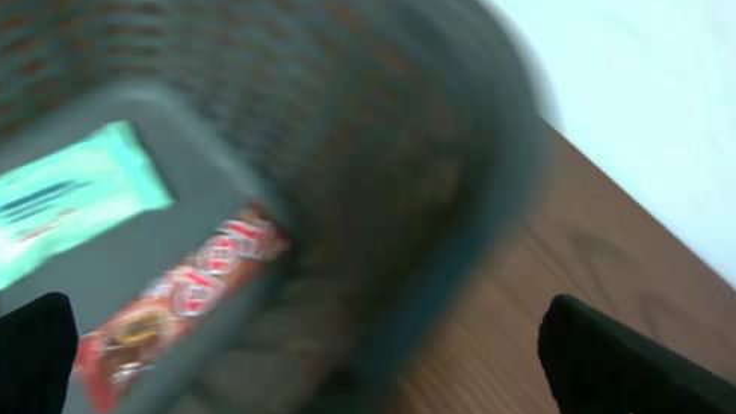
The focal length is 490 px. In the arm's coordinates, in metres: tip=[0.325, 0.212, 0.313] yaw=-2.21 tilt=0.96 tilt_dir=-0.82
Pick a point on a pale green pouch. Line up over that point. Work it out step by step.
Pale green pouch: at (40, 209)
Where the gripper would land: (199, 379)
Offset right in the image ≈ -0.123 m
Offset up in the image ≈ 0.107 m
Image right, in the arm's axes = (cos(yaw), sin(yaw)) = (cos(-2.21), sin(-2.21)) = (-0.597, -0.803)
Image up, in the arm's axes = (-sin(yaw), cos(yaw)) = (0.803, -0.597)
Move = offset right * image right + offset up * image up = -0.123 * (-0.597, -0.803) + 0.107 * (0.803, -0.597) = (0.159, 0.035) m
Target = tip + move = (0.325, 0.212) + (0.159, 0.035) = (0.484, 0.247) m
Distance to move = sqrt(0.159^2 + 0.035^2) = 0.163 m
Lined up before the move (within 0.02 m)? 0.163 >= 0.02, so no
